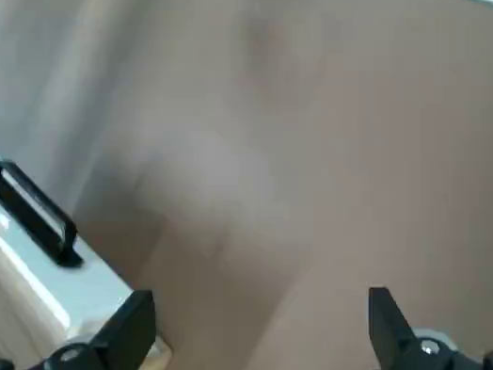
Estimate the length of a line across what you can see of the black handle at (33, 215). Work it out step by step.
Physical span ≈ 4.1 cm
Edges: (23, 226), (51, 200)
Span in pixels = √((51 − 23)² + (226 − 200)²) = 38 px
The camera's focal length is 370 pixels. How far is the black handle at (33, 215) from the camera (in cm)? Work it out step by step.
Depth = focal length × physical span ÷ span in pixels = 370 × 4.1 ÷ 38 = 39.9 cm
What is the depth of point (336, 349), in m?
0.402
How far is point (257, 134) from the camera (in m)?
0.467
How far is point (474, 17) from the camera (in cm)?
37.3
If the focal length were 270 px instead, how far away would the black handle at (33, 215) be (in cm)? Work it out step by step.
Depth = focal length × physical span ÷ span in pixels = 270 × 4.1 ÷ 38 = 29.1 cm
